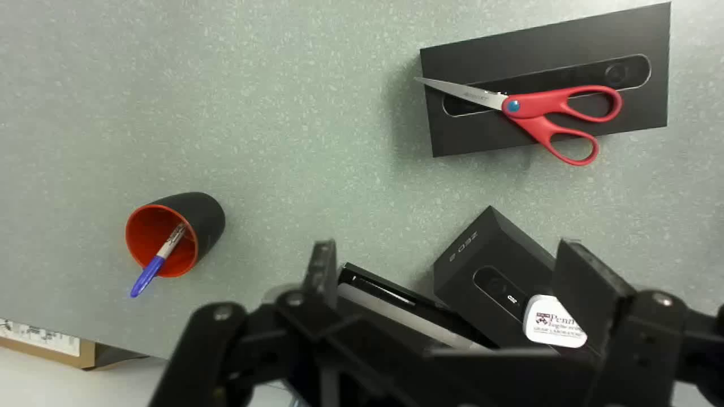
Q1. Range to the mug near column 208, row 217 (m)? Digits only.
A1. 0.496

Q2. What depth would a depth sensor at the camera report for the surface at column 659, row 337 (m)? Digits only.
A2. 0.091

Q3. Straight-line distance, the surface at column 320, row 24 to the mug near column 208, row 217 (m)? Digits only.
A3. 0.257

